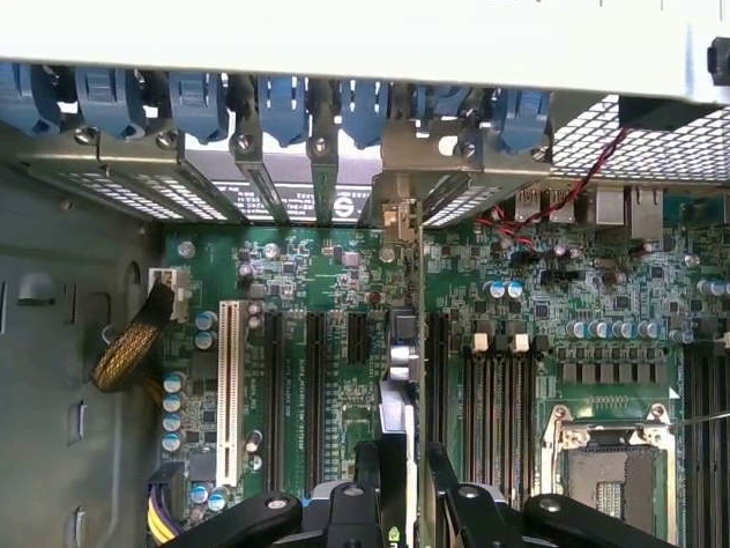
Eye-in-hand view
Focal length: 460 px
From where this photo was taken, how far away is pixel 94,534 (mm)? 173
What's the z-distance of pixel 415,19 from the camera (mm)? 83
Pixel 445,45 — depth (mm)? 84
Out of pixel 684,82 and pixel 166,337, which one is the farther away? pixel 166,337
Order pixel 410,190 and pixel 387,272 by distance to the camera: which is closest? pixel 410,190
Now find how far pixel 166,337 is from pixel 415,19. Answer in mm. 193
